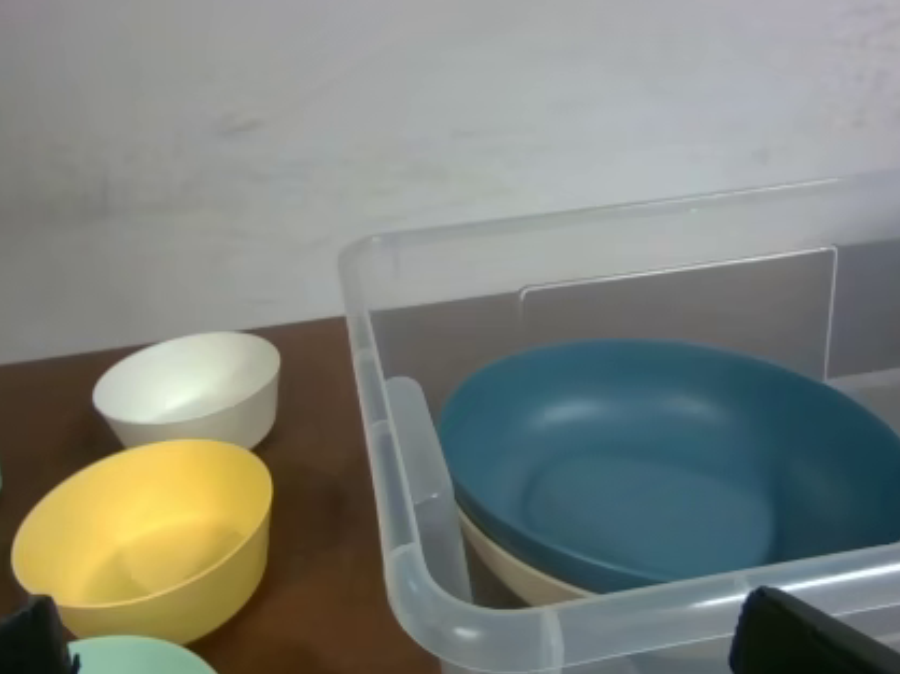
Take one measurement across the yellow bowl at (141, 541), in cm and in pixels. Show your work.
Physical size ≈ 11.3 cm
Opposite edges: (19, 530), (266, 546)
Size in the image = √((266 − 19)² + (546 − 530)²) = 248 px
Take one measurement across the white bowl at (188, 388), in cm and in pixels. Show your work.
Physical size ≈ 12.1 cm
Opposite edges: (93, 389), (276, 389)
Size in the image = 276 − 93 = 183 px
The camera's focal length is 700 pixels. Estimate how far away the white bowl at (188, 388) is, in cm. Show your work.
Depth = focal length × physical size ÷ size in the image = 700 × 12.1 ÷ 183 = 46.3 cm
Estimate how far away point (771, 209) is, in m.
0.39
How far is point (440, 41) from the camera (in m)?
0.55
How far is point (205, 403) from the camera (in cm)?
49.7
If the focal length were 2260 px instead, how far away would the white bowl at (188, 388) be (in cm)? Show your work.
Depth = focal length × physical size ÷ size in the image = 2260 × 12.1 ÷ 183 = 149.4 cm
